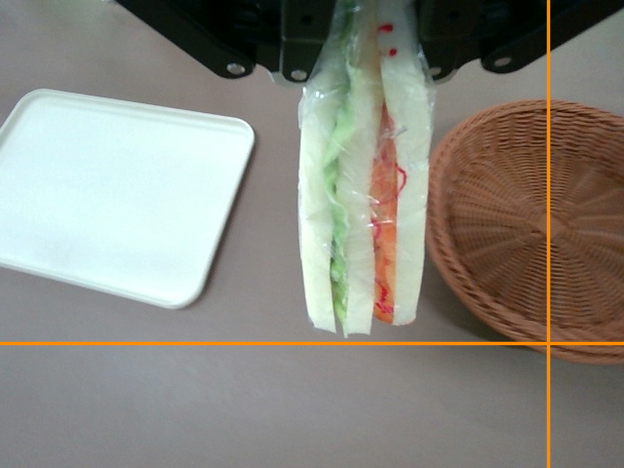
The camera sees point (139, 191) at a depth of fifty centimetres.
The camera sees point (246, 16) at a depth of ten centimetres.
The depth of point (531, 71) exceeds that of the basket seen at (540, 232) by nine centimetres.
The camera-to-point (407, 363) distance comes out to forty centimetres.
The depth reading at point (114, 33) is sixty-two centimetres.
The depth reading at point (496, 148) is forty-seven centimetres.
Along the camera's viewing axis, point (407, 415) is thirty-eight centimetres out.
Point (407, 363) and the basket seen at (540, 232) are twenty-one centimetres apart.
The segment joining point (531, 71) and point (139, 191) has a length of fifty-six centimetres.
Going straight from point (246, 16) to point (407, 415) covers thirty-nine centimetres.
